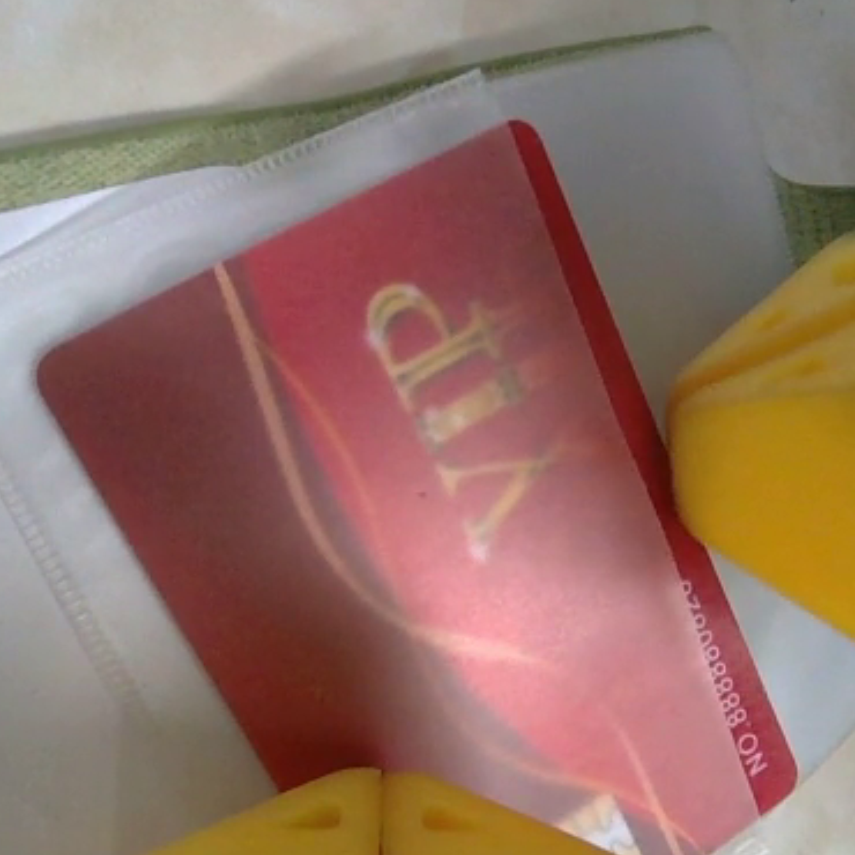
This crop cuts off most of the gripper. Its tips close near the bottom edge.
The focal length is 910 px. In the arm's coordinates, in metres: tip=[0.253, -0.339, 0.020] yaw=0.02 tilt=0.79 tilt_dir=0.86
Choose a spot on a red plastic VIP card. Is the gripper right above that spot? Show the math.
Red plastic VIP card: pixel (412, 504)
Going straight down, the gripper lands at: (350, 808)
Gap right in the picture ≈ 0.001 m
Gap up in the picture ≈ 0.032 m
Picture right, in the arm's axes = (cos(yaw), sin(yaw)) = (cos(0.02), sin(0.02)) = (1.000, 0.020)
Picture up, in the arm's axes = (-sin(yaw), cos(yaw)) = (-0.020, 1.000)
Move = gap right × picture right + gap up × picture up = 0.001 × (1.000, 0.020) + 0.032 × (-0.020, 1.000) = (0.000, 0.032) m
New position = tip + move = (0.253, -0.339) + (0.000, 0.032) = (0.253, -0.307) m
Length of the move = √(0.000² + 0.032²) = 0.032 m
Lined up (within 0.02 m)? 0.032 ≥ 0.02, so no
